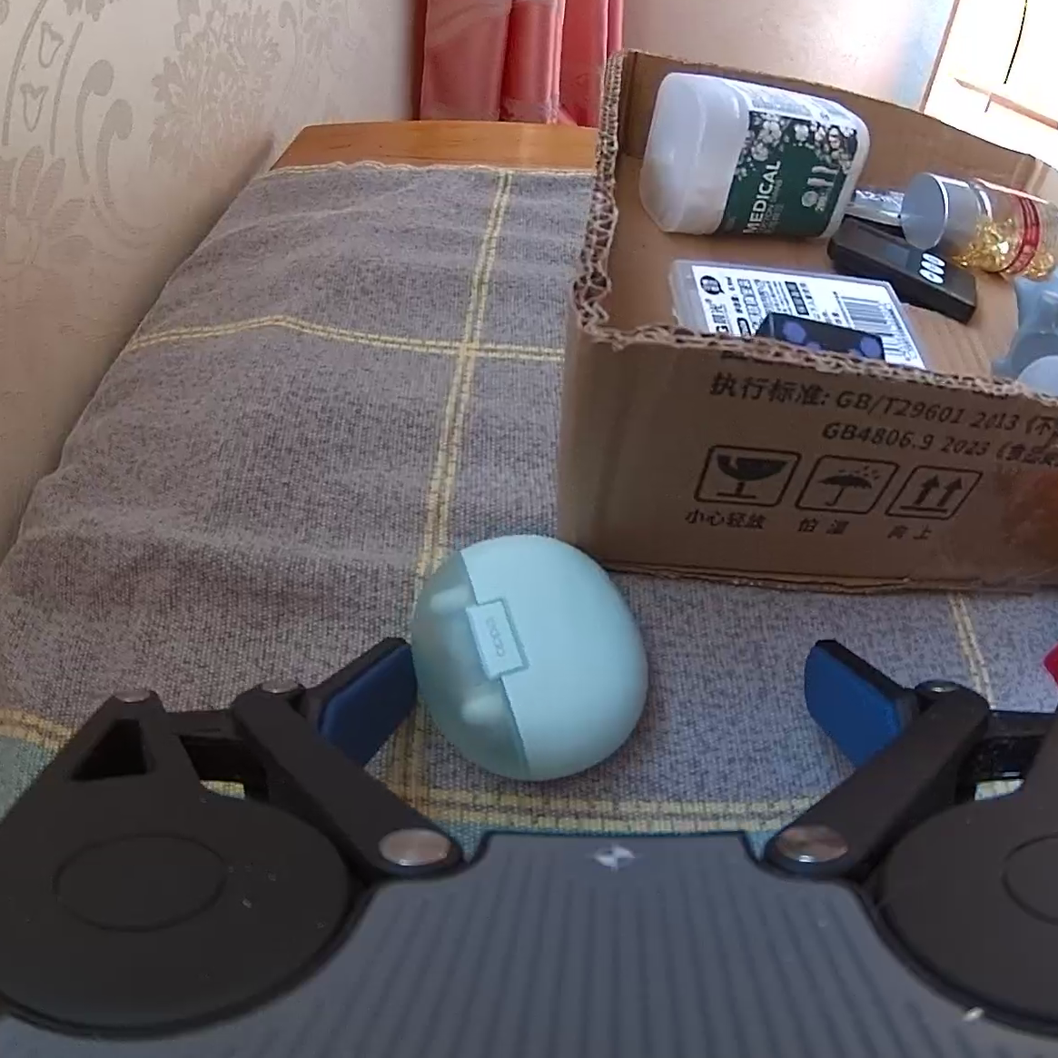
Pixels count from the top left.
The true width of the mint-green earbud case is 48 mm.
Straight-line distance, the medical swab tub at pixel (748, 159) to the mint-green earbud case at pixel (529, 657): 204 mm.
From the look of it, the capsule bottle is 267 mm from the camera.
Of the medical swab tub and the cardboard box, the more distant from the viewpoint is the medical swab tub.
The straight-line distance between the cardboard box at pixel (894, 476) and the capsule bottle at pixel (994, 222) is 211 mm.
